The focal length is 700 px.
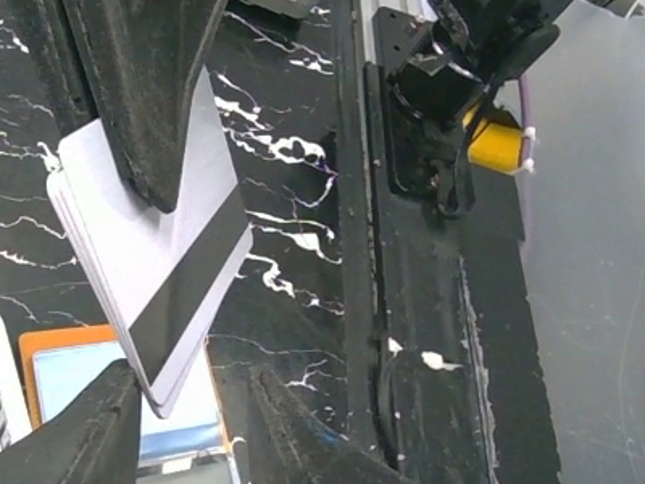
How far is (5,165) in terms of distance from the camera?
0.403 metres

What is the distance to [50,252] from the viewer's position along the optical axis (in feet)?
1.269

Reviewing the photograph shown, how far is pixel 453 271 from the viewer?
52.4cm

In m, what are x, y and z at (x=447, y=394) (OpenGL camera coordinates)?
(0.079, -0.100, -0.467)

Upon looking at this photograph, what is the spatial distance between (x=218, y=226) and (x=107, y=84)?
5.8cm

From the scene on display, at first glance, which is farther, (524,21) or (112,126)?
(524,21)

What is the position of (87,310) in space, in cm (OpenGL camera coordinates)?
(-13.3, -3.8, -37.9)

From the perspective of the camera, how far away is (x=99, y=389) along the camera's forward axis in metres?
0.118

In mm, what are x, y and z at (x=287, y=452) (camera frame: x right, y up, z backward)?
(-5, -28, -93)

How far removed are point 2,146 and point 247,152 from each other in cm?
16.7

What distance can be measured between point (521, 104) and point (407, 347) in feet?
0.951

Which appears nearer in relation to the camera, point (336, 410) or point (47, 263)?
point (47, 263)

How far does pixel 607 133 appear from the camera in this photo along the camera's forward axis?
27.58 inches

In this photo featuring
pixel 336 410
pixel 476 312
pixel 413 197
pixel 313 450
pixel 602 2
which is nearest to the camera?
pixel 313 450

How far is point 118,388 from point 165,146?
0.049m

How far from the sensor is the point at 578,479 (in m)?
0.473

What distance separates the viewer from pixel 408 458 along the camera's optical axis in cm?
42.9

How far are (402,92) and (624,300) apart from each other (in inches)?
9.37

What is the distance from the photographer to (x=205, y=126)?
0.178 m

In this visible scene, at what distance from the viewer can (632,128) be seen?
72.3 centimetres

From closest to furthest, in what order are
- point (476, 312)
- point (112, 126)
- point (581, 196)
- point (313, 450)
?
point (313, 450)
point (112, 126)
point (476, 312)
point (581, 196)

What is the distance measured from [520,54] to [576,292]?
186 millimetres
